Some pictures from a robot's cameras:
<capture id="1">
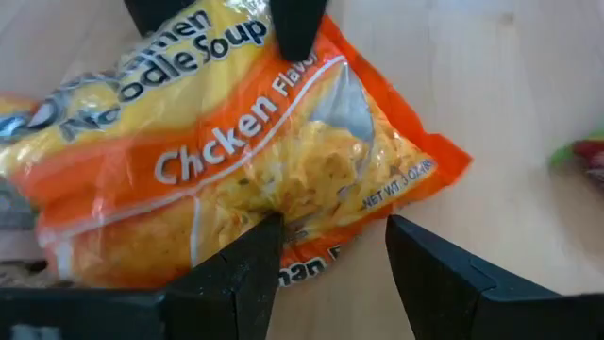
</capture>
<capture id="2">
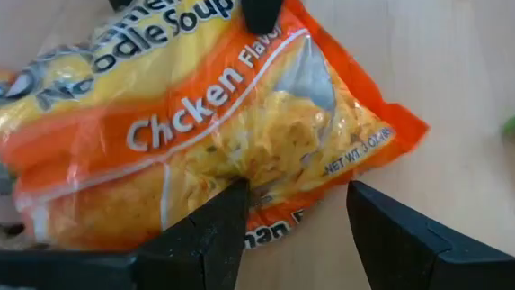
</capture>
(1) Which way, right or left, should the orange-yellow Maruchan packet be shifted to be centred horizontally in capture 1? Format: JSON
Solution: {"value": "right"}
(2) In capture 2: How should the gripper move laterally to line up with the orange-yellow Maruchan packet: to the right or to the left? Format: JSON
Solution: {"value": "left"}
